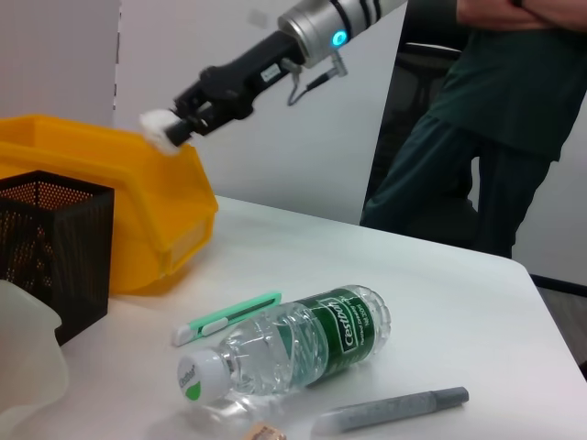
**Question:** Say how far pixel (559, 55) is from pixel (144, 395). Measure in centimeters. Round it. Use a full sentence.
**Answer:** The distance separating pixel (559, 55) and pixel (144, 395) is roughly 135 cm.

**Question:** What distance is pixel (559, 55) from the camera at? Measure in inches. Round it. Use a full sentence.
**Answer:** The depth of pixel (559, 55) is 54 in.

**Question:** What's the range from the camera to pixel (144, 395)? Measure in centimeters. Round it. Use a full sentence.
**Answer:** The camera is separated from pixel (144, 395) by 38 cm.

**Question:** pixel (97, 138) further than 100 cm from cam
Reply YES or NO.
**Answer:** NO

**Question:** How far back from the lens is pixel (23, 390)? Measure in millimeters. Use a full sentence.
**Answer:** The estimated depth of pixel (23, 390) from the camera is 323 mm.

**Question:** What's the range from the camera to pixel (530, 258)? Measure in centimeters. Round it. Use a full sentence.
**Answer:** Relative to the camera, pixel (530, 258) sits at a depth of 271 cm.

